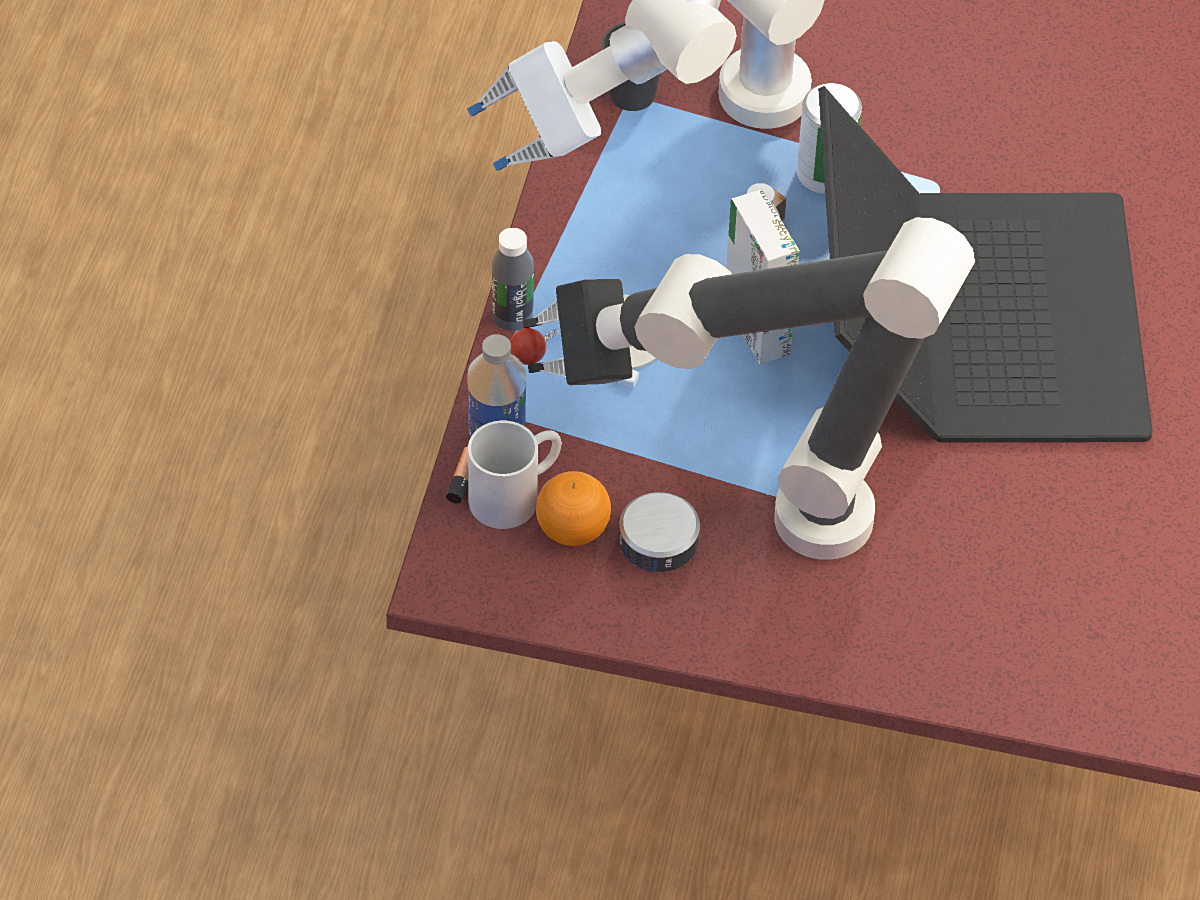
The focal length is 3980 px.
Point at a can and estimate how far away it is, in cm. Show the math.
Position in the image: (659, 532)
Edge pixels: (619, 532), (699, 532)
Apparent span = 699 - 619 = 80 px
Actual span ≈ 8.4 cm
Depth = focal length * actual span / apparent span = 3980 * 8.4 / 80 = 417.9 cm
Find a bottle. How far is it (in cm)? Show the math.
Position in the image: (496, 385)
Edge pixels: (468, 386), (525, 386)
Apparent span = 525 - 468 = 57 px
Actual span ≈ 6.0 cm
Depth = focal length * actual span / apparent span = 3980 * 6.0 / 57 = 418.9 cm
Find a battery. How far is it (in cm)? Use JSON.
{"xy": [459, 480], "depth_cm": 424.6}
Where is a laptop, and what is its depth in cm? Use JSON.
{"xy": [1015, 309], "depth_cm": 440.9}
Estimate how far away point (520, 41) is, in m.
5.49
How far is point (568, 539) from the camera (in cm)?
418.2
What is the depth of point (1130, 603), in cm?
418.7
